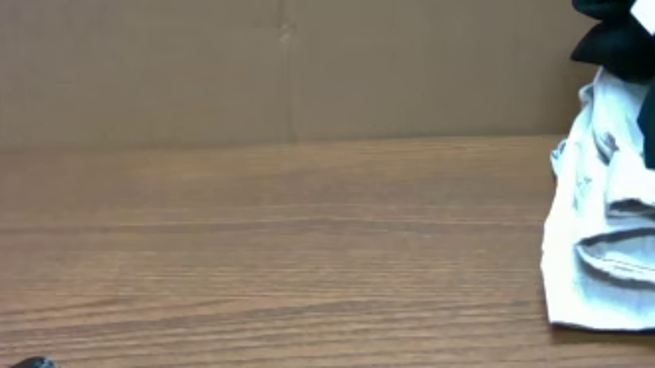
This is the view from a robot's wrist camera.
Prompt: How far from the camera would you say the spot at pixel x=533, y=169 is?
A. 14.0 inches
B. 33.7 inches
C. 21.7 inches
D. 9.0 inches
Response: C

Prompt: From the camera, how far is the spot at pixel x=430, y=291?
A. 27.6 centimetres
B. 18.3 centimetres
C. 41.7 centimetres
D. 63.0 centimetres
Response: C

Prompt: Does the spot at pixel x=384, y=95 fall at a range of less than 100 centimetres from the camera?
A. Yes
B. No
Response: A

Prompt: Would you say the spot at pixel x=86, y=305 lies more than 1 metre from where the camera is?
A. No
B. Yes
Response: A

